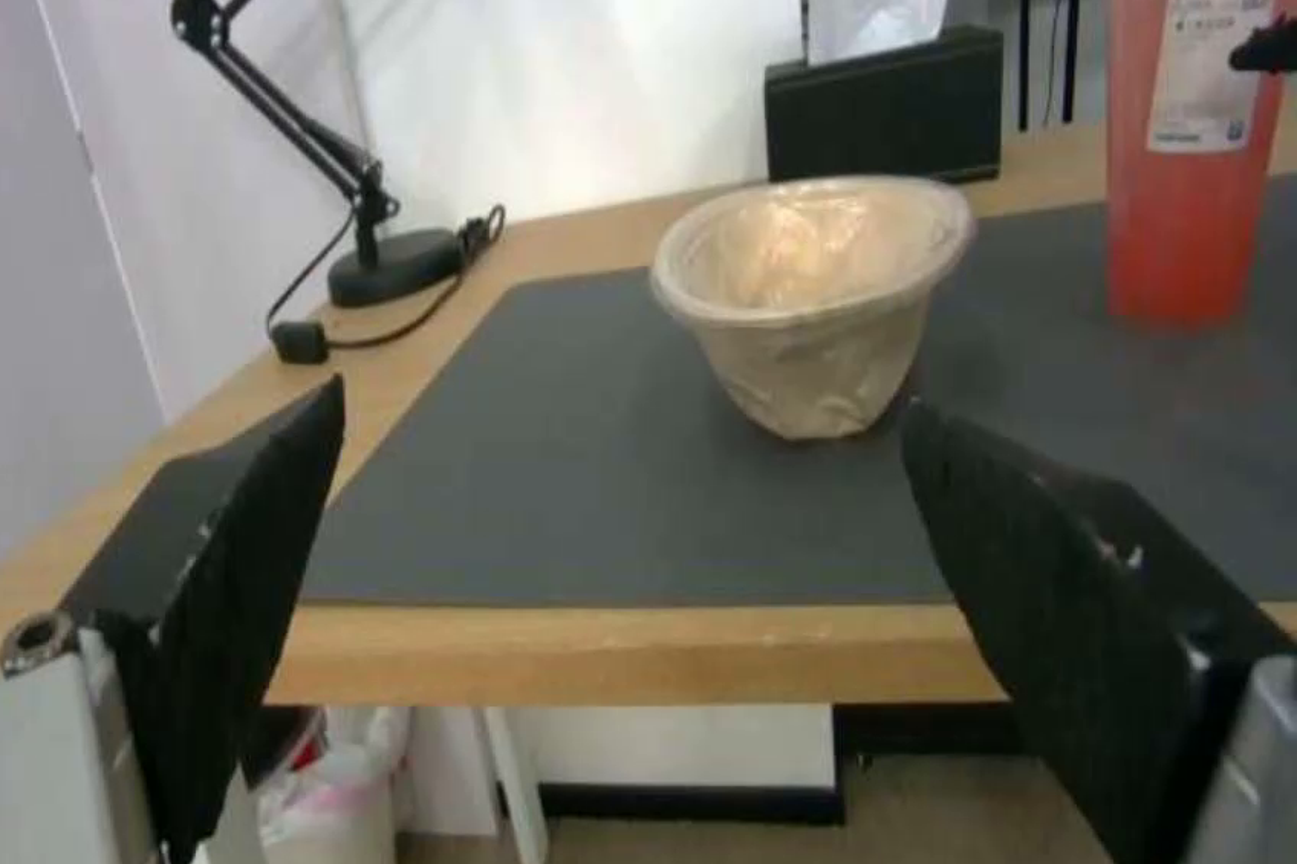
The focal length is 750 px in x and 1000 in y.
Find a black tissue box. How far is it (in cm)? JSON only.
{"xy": [912, 109], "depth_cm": 64.9}
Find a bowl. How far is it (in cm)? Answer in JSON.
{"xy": [825, 335], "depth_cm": 29.9}
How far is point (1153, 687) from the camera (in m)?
0.078
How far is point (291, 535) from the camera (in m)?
0.108
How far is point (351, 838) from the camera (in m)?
1.017
